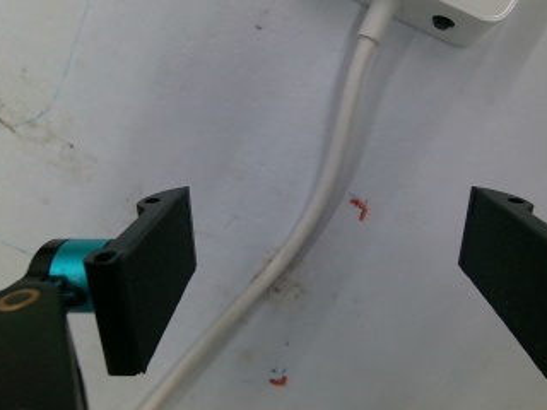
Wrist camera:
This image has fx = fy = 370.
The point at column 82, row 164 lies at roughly 184 millimeters from the camera.
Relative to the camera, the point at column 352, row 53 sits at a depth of 163 millimeters.
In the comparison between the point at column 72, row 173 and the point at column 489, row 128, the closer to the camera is the point at column 489, row 128.
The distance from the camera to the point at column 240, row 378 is 191 millimeters.
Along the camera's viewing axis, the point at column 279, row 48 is 167 millimeters out.
